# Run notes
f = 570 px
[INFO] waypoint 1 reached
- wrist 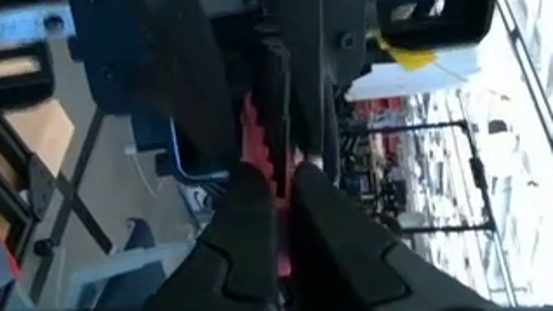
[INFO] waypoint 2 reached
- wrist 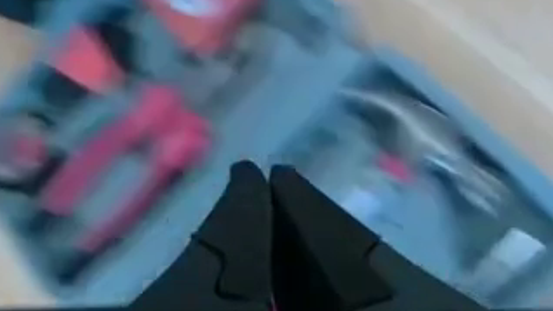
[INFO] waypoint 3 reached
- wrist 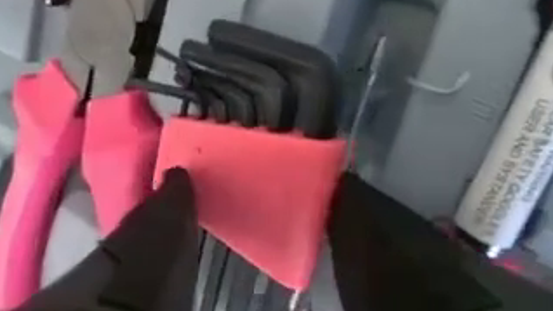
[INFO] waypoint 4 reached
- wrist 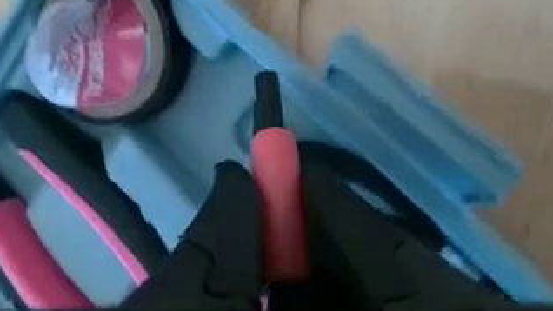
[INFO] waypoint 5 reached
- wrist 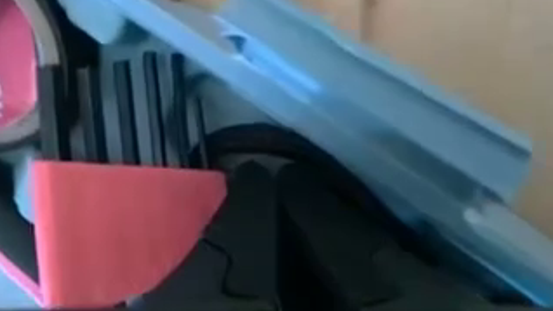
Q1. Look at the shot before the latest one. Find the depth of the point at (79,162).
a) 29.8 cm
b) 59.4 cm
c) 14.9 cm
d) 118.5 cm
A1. c)

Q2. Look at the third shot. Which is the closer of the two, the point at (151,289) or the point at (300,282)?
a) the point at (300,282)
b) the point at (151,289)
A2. b)

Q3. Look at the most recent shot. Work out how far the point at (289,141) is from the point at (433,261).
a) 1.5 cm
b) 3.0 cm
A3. b)

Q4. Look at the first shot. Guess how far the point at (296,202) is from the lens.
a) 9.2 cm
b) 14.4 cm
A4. a)

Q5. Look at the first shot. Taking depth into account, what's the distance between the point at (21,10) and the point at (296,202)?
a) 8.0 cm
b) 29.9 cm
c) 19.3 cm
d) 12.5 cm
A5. d)

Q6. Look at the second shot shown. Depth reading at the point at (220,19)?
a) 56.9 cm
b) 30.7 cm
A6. b)

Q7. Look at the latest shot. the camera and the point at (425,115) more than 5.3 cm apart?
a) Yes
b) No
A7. a)

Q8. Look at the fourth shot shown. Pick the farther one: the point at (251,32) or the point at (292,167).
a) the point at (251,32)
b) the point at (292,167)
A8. a)

